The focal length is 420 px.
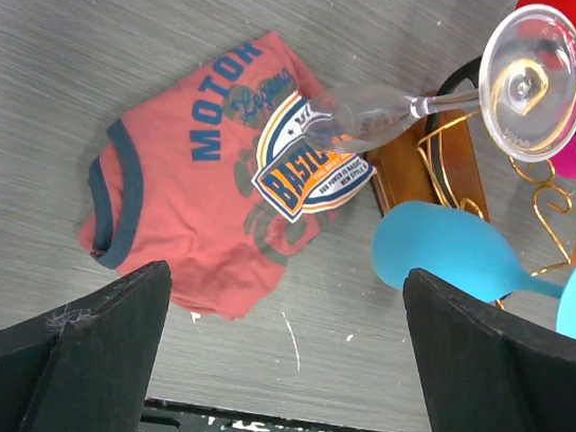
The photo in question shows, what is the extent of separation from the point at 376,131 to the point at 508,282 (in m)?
0.137

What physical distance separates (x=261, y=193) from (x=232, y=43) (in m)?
0.144

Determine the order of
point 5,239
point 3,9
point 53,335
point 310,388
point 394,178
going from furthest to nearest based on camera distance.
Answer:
point 310,388 > point 394,178 > point 5,239 > point 3,9 > point 53,335

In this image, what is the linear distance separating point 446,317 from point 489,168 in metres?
0.469

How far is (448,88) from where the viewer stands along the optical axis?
0.383m

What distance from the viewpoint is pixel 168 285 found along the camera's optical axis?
151mm

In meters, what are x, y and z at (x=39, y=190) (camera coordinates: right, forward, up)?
(-0.219, 0.365, 0.023)

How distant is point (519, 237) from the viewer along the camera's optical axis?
0.555 metres

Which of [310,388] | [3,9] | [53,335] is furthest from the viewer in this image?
[310,388]

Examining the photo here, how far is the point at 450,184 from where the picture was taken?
48.3 cm

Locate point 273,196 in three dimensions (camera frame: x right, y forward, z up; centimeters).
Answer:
(-1.4, 40.8, 1.9)

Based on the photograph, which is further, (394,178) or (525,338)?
(394,178)

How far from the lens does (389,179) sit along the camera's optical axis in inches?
17.99

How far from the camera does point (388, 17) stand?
441mm

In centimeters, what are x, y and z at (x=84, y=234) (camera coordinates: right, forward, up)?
(-18.2, 37.0, -1.7)

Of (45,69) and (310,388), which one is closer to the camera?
(45,69)

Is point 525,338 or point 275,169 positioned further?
point 275,169

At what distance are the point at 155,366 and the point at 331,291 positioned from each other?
0.207 m

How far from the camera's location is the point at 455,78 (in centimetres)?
37.0

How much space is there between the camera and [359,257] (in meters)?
0.480

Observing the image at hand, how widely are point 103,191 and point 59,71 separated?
10.8cm

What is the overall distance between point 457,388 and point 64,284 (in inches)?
14.93

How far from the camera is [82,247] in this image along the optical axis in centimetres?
38.3
